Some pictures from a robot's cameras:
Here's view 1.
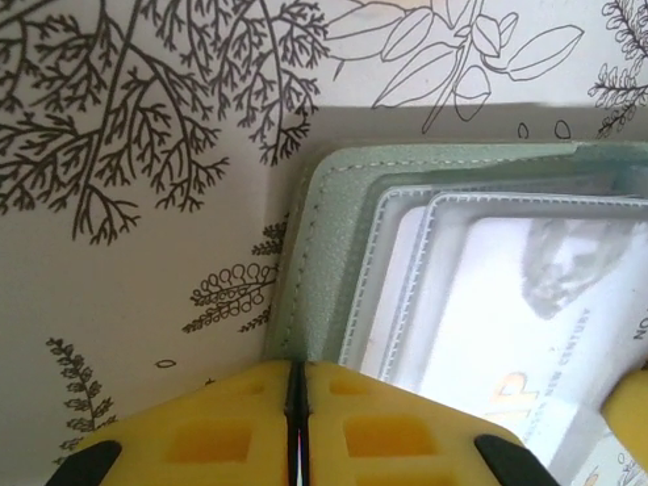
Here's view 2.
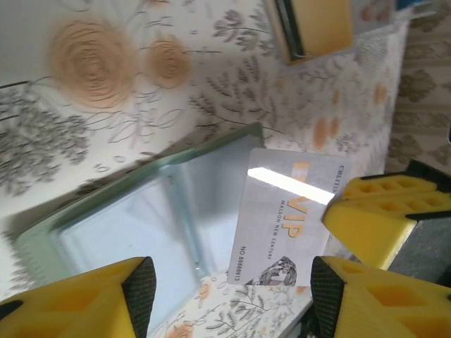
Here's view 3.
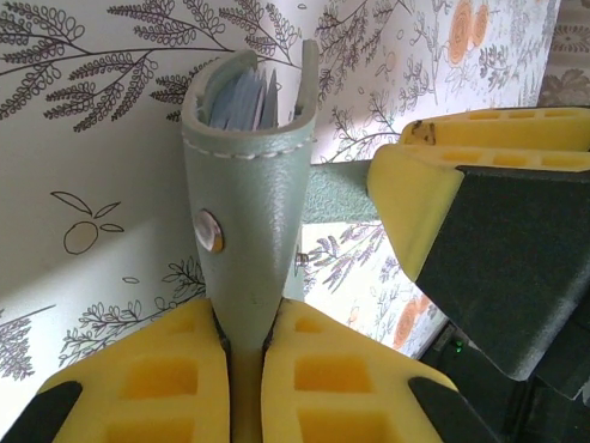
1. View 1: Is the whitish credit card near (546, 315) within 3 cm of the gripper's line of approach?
No
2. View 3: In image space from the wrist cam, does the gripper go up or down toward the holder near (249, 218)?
Up
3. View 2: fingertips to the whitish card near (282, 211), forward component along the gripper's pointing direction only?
Approx. 5.2 cm
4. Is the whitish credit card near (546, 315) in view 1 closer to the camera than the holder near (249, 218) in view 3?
No
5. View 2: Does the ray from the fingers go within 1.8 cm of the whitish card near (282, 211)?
No
